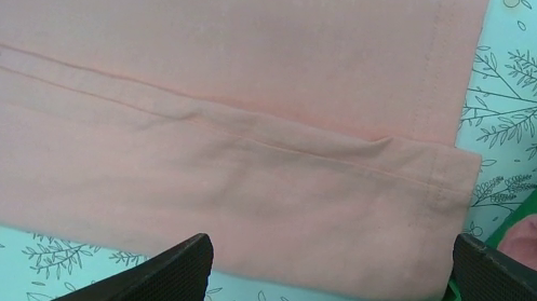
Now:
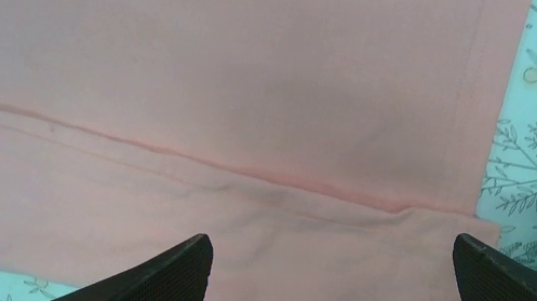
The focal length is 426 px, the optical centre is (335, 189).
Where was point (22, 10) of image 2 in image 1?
out of view
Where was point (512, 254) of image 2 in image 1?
[494, 188]
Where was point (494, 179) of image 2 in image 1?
[474, 109]
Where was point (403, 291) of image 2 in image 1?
[381, 231]
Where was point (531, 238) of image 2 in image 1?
[512, 173]
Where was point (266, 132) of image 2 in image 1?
[235, 58]
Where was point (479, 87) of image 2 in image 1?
[458, 12]
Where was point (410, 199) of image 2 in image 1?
[387, 130]
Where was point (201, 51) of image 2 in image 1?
out of view
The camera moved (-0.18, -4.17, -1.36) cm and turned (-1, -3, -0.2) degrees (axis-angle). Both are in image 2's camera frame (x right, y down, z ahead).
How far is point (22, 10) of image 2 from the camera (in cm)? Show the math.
Match in image 1: out of view, so can't triangulate
Depth ~ 23.7 cm
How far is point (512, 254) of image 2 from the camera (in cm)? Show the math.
Match in image 1: (494, 188)
Lens distortion: small
Without the rotation = (494, 188) rotated by (1, 3, 0.2) degrees = (520, 181)
Parallax in y = 181 - 254 = -73 px
Pixels from centre = 181 - 189 = -8 px
Depth = (focal length * move down - pixels from centre * move ahead) / parallax = (426 * (-4.17) - (-8) * (-1.36)) / (-73) = (-1776.42 - 10.88) / (-73) = -1787.3 / (-73) = 24.5 cm
